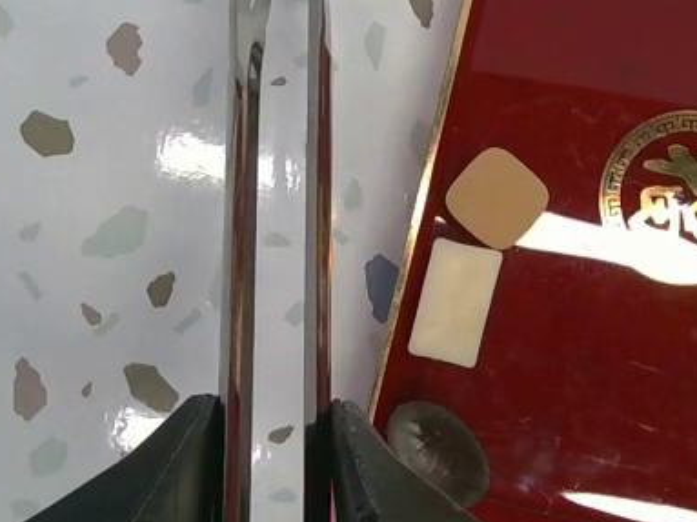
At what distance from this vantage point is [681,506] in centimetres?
23.3

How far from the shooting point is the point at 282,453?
9.22 inches

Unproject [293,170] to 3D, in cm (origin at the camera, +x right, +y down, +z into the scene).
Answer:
(-1.8, -3.0, 23.5)

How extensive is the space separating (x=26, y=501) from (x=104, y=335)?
6.4 cm

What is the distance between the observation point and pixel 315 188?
0.235 meters

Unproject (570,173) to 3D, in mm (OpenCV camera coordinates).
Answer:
(71, -28, 233)

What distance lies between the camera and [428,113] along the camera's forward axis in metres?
0.235

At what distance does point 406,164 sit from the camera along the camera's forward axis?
235mm

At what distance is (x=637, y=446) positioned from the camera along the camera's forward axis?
0.764 ft

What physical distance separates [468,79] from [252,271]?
93 mm

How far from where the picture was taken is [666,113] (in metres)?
0.234

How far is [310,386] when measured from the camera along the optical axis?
23.0cm

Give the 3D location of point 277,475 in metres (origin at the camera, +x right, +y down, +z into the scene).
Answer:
(-0.024, 0.072, 0.234)

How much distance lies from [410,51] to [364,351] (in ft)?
0.325

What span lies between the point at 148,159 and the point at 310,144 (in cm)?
5.4

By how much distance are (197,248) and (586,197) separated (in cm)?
12.8

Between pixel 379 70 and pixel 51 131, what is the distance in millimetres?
111

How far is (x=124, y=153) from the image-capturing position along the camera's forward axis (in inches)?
9.23
